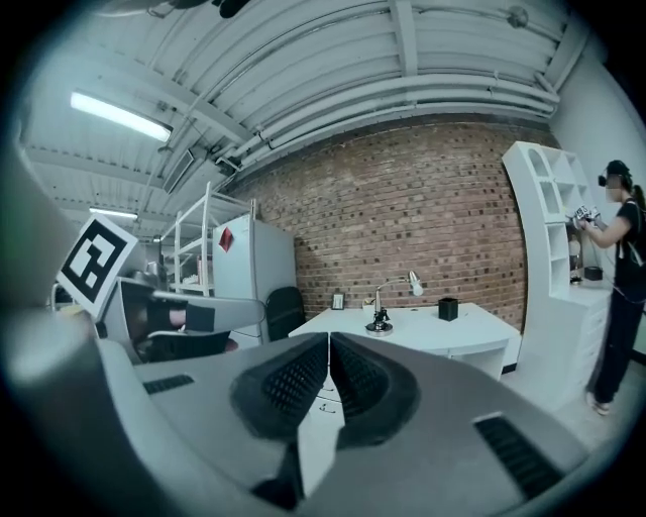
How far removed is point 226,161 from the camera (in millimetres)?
1582

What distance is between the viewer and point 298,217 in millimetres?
1527

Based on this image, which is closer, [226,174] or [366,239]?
[366,239]

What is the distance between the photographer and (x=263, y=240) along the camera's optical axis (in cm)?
107.7

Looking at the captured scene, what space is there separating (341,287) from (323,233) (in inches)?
20.36

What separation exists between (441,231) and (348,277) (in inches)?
33.30

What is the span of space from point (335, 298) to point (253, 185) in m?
1.80

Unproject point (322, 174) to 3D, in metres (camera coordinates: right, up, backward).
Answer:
(-0.047, 0.850, -1.441)

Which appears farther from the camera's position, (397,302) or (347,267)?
(347,267)

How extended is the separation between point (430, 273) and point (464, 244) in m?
0.36

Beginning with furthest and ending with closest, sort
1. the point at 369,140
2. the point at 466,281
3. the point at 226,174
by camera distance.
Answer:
1. the point at 226,174
2. the point at 369,140
3. the point at 466,281

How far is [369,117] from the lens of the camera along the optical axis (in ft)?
3.71

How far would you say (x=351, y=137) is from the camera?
1332 mm

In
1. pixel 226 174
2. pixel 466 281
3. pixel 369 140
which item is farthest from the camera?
pixel 226 174

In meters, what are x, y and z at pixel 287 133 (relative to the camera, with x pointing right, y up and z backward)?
(-0.418, 1.297, -1.314)

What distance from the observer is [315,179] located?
1471mm

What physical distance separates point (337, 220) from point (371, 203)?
338 millimetres

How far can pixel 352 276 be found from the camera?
129.1 centimetres

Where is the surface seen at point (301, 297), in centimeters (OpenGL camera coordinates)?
(-23.5, -36.2, -135.4)

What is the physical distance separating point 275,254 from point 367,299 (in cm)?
84.1

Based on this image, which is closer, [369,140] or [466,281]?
[466,281]

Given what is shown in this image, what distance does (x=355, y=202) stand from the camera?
51.22 inches

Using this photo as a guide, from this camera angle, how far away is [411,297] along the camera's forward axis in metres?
1.10
